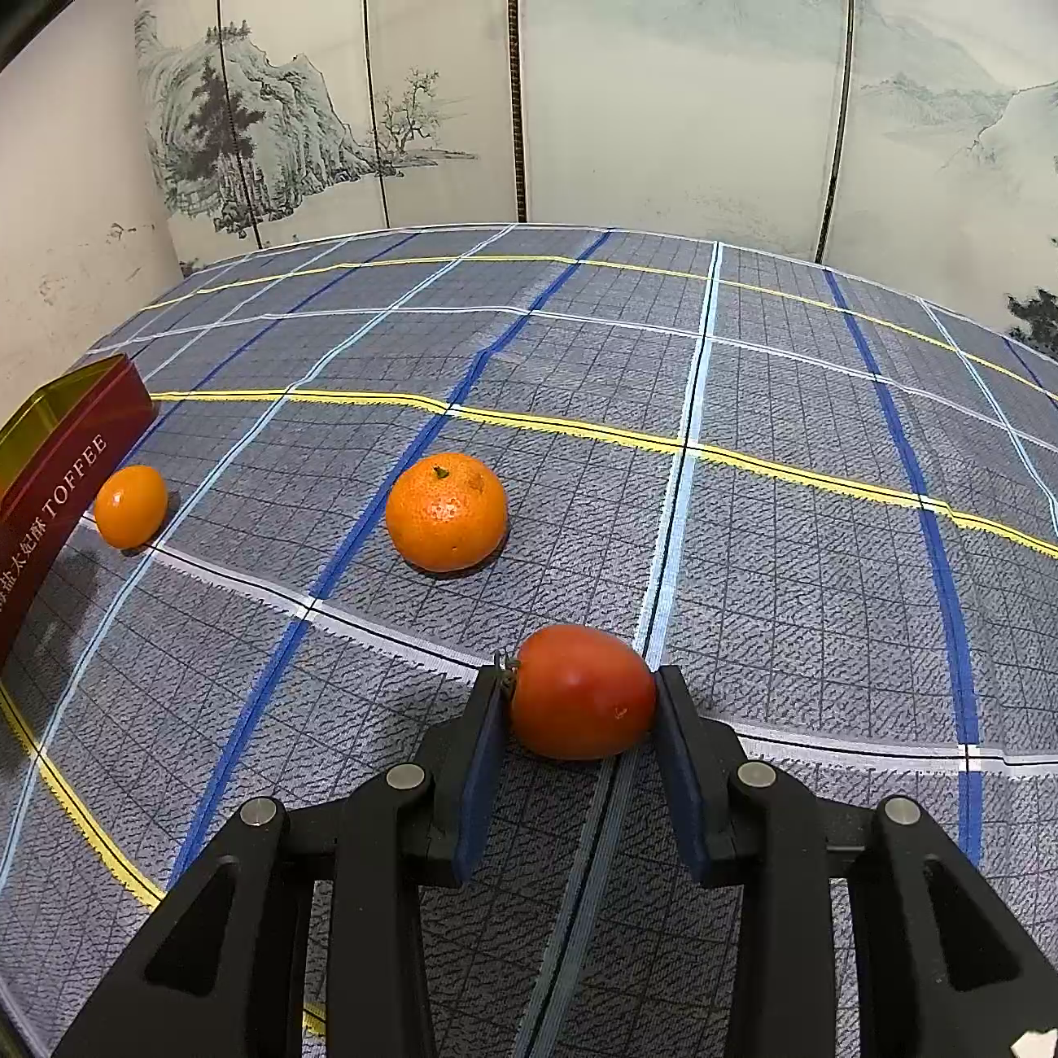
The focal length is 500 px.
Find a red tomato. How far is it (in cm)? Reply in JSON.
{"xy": [581, 693], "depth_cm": 10.0}
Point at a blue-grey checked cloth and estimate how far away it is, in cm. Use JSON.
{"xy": [784, 490], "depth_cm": 17.7}
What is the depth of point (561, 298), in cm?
29.2
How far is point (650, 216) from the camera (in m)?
0.666
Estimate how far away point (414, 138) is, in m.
0.725
